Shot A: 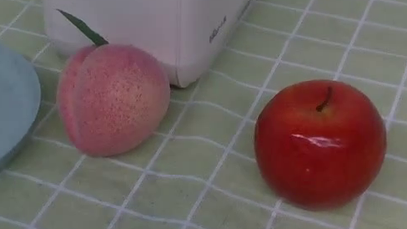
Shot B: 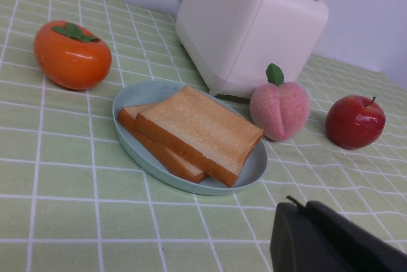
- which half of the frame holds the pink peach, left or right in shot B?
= right
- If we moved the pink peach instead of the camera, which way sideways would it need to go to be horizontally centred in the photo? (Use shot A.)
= right
